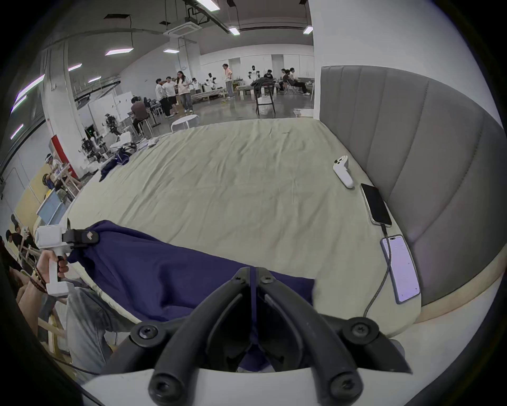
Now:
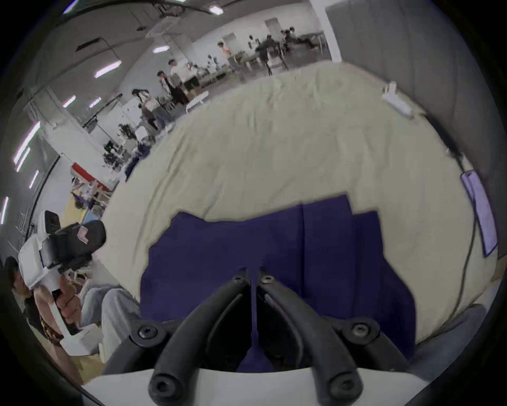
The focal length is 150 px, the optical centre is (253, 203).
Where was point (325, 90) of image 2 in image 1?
[289, 152]
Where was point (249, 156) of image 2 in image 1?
[211, 201]
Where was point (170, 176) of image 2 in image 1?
[145, 196]
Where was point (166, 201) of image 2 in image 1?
[139, 218]
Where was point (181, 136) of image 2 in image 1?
[160, 157]
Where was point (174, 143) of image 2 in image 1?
[153, 162]
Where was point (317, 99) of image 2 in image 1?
[278, 160]
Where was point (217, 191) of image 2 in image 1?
[182, 223]
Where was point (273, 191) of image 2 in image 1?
[221, 234]
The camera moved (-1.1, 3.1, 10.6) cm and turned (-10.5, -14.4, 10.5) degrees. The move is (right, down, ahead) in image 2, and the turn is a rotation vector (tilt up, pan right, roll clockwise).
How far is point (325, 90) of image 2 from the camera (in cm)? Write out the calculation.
In image 1: (289, 152)
Lens distortion: too large to triangulate
Estimated depth ≈ 35.1 cm
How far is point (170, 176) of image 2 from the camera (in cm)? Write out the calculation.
In image 1: (145, 196)
Lens distortion: too large to triangulate
Estimated depth ≈ 43.6 cm
